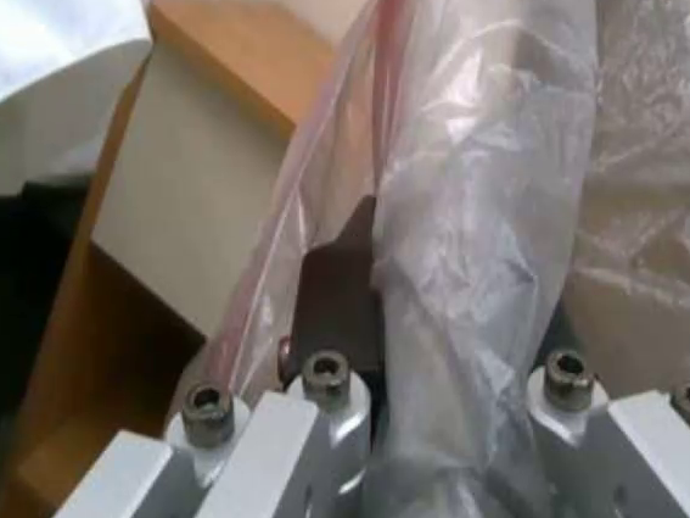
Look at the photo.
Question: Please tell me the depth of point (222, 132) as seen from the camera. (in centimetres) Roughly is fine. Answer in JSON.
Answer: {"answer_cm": 46}

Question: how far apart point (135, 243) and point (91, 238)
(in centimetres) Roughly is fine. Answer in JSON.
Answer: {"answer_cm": 4}

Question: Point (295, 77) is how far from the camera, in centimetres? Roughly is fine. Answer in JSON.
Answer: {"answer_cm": 53}

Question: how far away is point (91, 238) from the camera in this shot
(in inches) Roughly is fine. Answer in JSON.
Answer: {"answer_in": 20}

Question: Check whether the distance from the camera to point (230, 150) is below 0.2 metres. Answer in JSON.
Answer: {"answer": false}

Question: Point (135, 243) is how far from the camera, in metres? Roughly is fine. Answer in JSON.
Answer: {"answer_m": 0.50}

